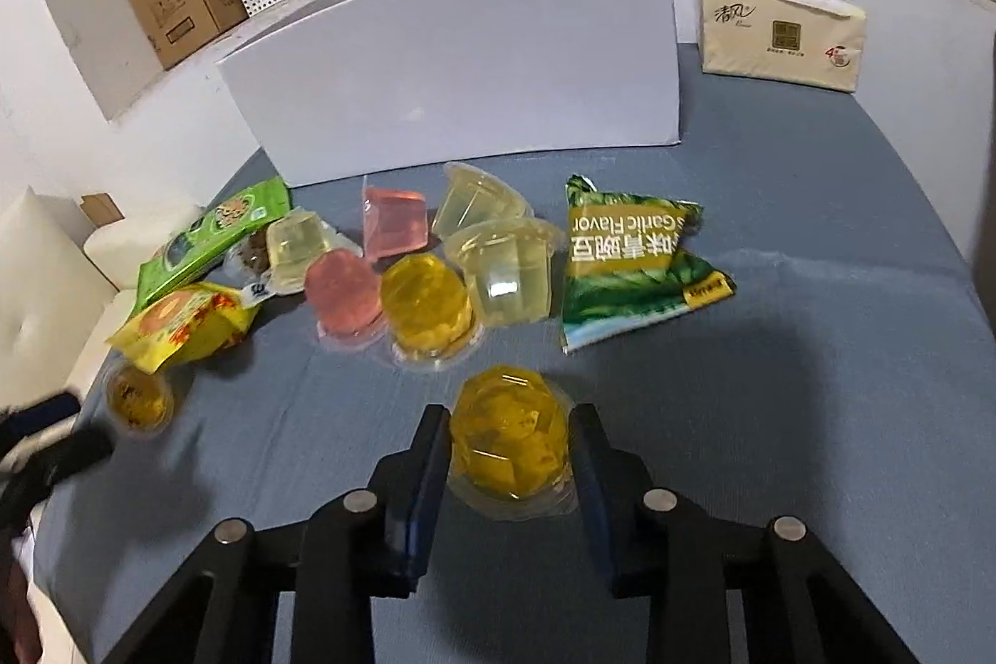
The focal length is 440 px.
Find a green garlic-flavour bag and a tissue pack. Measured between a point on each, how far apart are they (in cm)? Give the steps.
Green garlic-flavour bag: at (627, 253), depth ≈ 15.3 cm
Tissue pack: at (781, 29), depth ≈ 22.5 cm
Offset in the image plane ≈ 24.1 cm
Depth offset = 22.5 - 15.3 = 7.2 cm
Total distance = sqrt(offset in the image plane^2 + depth offset^2) = sqrt(24.1^2 + 7.2^2) = 25.2 cm
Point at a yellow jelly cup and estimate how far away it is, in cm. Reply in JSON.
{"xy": [510, 440], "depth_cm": 11.2}
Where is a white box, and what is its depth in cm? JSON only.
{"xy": [470, 62], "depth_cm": 20.8}
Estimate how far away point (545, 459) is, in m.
0.112
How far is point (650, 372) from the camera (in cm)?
14.9
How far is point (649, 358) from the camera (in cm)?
15.2
